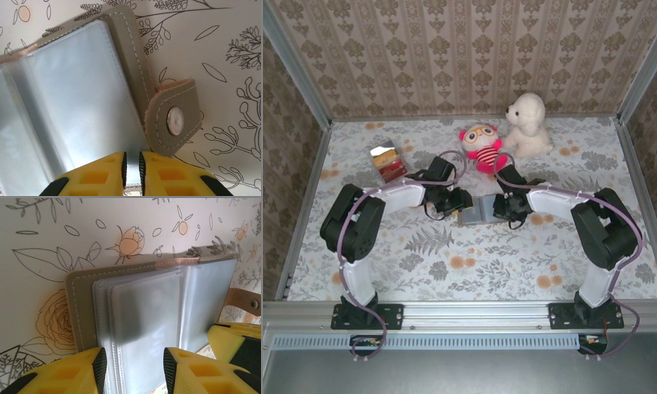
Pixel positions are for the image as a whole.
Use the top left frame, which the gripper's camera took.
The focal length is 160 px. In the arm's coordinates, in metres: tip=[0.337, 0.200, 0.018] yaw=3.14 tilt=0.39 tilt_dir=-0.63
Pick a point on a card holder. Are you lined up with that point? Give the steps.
Card holder: at (126, 49)
Where the gripper would land: (133, 158)
Gap right in the image ≈ -0.001 m
Gap up in the image ≈ 0.062 m
Image right, in the arm's axes = (cos(yaw), sin(yaw)) = (cos(3.14), sin(3.14)) = (-1.000, 0.002)
Image up, in the arm's axes = (-sin(yaw), cos(yaw)) = (-0.002, -1.000)
Move = gap right × image right + gap up × image up = -0.001 × (-1.000, 0.002) + 0.062 × (-0.002, -1.000) = (0.001, -0.062) m
New position = tip + move = (0.337, 0.200) + (0.001, -0.062) = (0.338, 0.138) m
Distance to move = √(0.001² + (-0.062)²) = 0.062 m
Lined up (within 0.02 m)? 0.062 ≥ 0.02, so no
